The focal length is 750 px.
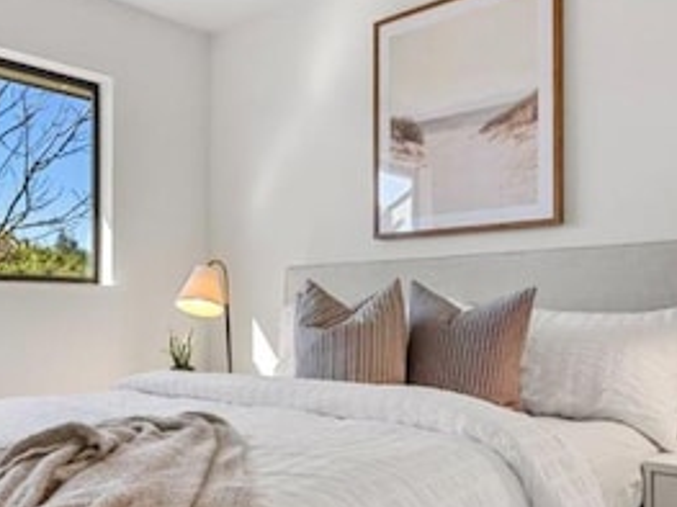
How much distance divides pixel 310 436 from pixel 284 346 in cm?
134

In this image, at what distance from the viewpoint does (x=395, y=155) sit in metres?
3.39

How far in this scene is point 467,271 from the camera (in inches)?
118

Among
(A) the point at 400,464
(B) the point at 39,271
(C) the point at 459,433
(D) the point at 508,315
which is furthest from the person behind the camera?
(B) the point at 39,271

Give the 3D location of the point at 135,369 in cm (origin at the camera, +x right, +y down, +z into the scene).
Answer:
(-105, 60, 371)

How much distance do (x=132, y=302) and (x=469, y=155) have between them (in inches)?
70.1

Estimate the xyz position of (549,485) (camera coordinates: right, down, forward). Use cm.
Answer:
(40, 46, 151)

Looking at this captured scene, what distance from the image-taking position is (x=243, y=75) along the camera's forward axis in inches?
162

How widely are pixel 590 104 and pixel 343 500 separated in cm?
213

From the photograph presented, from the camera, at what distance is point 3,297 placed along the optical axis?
320cm

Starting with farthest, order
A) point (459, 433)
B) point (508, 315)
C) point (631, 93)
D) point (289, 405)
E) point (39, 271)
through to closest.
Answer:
point (39, 271) → point (631, 93) → point (508, 315) → point (289, 405) → point (459, 433)

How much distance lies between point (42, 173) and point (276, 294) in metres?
1.30

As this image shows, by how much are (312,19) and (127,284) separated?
1.59m

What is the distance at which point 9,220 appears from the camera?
11.0 ft

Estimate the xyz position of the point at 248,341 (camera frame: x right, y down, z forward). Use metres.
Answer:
(-0.49, 0.47, 3.93)

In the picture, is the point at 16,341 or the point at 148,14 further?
the point at 148,14

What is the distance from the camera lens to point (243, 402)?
6.68ft

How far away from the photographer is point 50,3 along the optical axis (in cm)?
348

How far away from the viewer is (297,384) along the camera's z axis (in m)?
2.01

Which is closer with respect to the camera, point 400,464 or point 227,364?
point 400,464

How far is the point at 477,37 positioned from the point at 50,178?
2.03 meters

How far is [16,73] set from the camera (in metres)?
3.45

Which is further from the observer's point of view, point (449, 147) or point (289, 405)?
point (449, 147)
